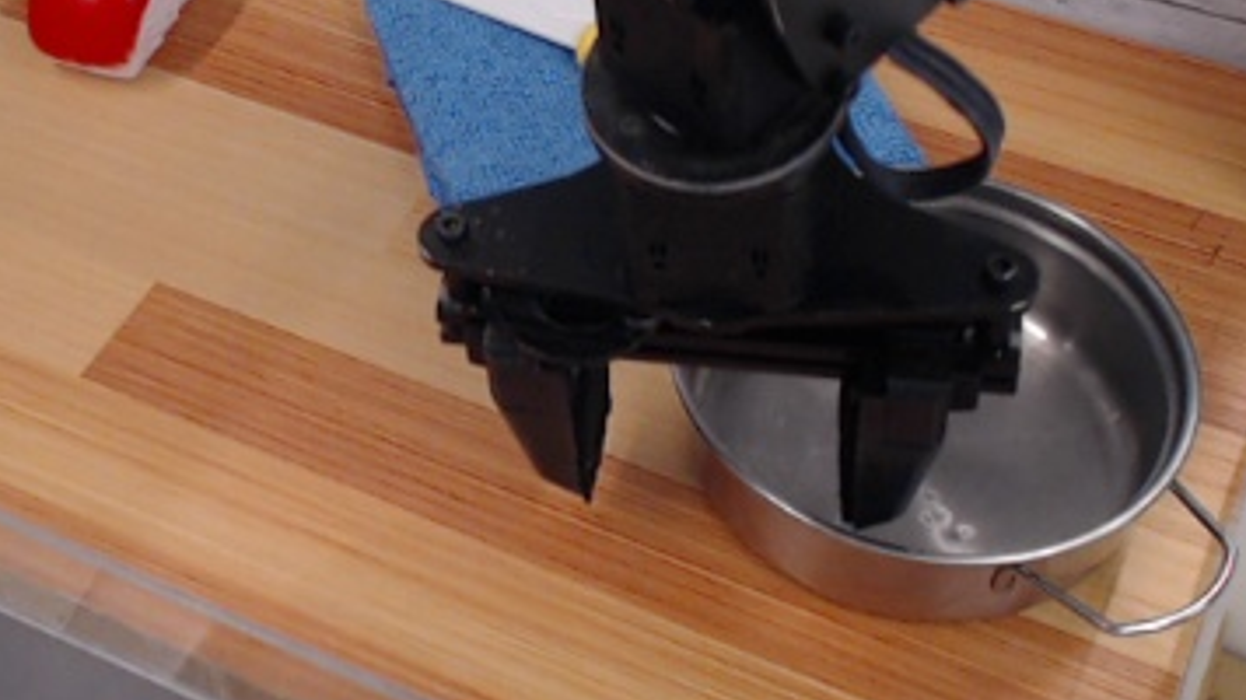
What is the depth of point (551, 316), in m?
0.374
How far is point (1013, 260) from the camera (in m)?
0.348
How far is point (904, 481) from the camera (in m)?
0.377
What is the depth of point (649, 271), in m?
0.344
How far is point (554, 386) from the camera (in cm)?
37.2
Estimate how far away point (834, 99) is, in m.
0.302
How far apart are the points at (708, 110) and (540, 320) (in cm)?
7.7
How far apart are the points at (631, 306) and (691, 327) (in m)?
0.011
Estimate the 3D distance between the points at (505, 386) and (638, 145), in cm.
7.5
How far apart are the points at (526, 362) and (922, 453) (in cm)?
7.0
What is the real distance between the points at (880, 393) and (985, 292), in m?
0.025
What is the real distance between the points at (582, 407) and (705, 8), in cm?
12.4
